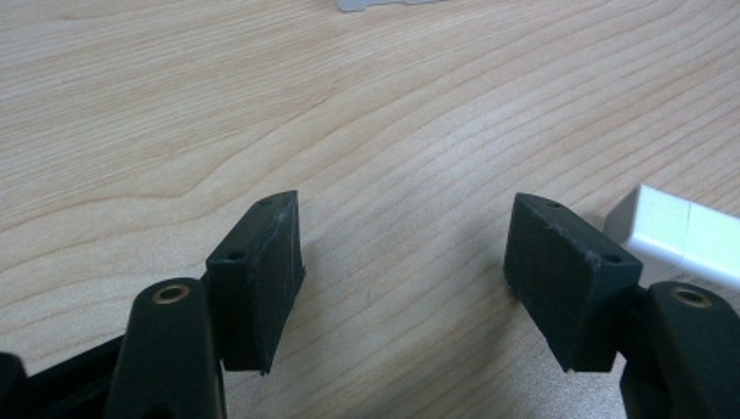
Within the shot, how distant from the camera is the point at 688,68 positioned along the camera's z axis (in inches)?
5.80

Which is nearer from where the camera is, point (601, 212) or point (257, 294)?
point (257, 294)

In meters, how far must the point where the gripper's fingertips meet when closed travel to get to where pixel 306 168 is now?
0.039

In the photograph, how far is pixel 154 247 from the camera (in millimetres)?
111

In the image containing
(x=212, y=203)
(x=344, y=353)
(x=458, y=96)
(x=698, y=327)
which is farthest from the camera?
(x=458, y=96)

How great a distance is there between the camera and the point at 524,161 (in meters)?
0.126

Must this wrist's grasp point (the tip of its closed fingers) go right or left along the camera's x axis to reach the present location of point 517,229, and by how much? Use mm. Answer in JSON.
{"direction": "right", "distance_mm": 25}

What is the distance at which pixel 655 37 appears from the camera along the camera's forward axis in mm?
156

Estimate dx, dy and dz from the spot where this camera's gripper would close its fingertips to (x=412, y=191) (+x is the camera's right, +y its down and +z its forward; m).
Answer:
(0.004, -0.013, 0.007)

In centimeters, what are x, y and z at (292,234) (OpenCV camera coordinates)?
(-1.8, 0.6, 8.8)

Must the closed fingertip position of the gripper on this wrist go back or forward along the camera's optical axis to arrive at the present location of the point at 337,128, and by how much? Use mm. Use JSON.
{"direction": "forward", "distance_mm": 19}

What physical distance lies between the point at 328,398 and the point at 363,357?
0.042ft

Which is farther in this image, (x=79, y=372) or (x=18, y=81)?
(x=18, y=81)

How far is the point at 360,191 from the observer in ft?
0.394

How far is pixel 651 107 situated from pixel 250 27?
0.159 m

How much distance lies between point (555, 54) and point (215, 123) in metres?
0.134

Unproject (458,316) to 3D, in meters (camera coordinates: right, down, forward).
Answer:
(0.023, 0.029, 0.101)

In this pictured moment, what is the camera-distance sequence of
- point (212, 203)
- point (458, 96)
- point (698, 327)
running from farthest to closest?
point (458, 96) → point (212, 203) → point (698, 327)

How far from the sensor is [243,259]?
0.213 feet

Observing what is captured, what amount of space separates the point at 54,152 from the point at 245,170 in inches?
2.62

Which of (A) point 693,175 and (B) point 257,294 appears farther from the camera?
(A) point 693,175

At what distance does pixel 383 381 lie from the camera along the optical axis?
9.4cm

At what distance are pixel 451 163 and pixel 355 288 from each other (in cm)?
5.3

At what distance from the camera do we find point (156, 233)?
11.3cm

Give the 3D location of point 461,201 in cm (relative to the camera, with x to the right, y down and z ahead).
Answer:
(2.8, -0.3, 11.8)

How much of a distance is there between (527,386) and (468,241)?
40 millimetres

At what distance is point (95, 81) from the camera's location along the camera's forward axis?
0.470 feet
